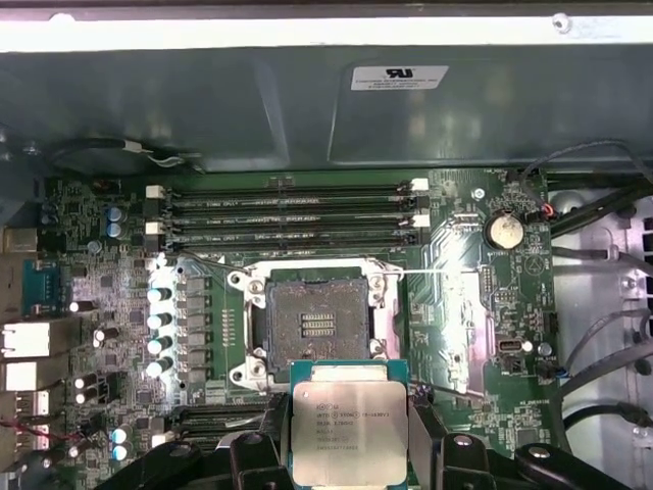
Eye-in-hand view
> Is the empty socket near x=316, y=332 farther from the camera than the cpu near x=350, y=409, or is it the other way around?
The empty socket.
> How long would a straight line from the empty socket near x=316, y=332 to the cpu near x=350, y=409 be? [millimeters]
85 mm.
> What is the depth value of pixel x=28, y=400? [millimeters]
214 mm.
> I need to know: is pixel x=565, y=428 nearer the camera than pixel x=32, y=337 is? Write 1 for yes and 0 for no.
0
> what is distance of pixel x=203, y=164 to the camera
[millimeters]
232 mm.
